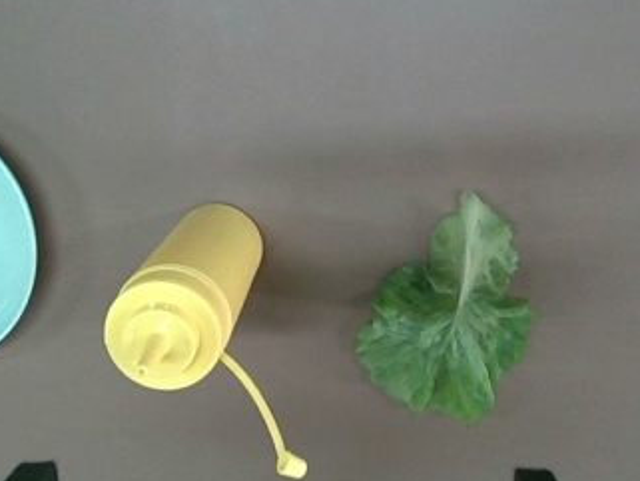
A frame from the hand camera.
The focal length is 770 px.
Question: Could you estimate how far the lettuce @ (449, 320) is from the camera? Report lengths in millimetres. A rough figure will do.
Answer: 546 mm

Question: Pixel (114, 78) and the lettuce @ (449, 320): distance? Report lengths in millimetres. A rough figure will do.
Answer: 288 mm

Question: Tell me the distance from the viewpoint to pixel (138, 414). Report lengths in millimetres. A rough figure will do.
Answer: 607 mm

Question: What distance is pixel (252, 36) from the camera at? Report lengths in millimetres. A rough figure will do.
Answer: 517 mm

